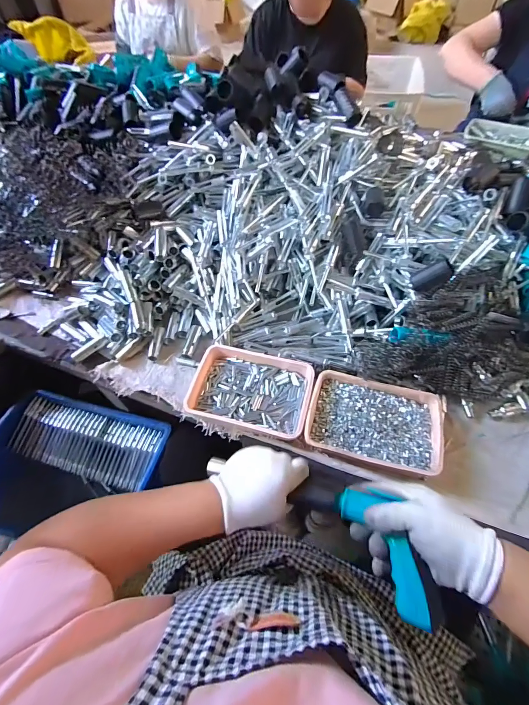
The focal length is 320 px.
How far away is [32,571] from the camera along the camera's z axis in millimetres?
278

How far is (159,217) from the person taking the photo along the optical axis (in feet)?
2.327

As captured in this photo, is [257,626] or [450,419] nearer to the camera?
[257,626]

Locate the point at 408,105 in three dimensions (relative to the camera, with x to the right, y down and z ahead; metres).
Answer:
(0.892, -1.527, 2.005)

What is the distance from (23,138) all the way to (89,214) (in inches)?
8.50

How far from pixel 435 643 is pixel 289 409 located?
402 millimetres

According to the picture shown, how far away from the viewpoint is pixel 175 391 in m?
0.583

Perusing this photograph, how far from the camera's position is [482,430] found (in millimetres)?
536

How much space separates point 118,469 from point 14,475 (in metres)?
0.274

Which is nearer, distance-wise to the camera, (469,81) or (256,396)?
(256,396)

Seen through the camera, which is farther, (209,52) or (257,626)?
(209,52)

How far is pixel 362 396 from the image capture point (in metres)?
0.550

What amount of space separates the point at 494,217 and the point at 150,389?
2.267 feet

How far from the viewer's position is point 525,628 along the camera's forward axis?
28.4 cm

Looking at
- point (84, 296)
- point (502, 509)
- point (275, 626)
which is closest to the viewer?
point (275, 626)

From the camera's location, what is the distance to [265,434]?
1.728ft

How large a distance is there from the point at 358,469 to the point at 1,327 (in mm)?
765

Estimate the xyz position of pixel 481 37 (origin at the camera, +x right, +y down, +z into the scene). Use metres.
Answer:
(0.716, -1.038, 1.071)

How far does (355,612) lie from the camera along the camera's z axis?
328mm

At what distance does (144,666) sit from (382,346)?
1.651 feet

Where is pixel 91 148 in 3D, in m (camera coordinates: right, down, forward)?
(-0.363, -0.428, 0.683)

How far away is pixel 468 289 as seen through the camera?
559 millimetres

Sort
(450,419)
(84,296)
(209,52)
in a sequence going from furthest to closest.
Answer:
(209,52)
(84,296)
(450,419)
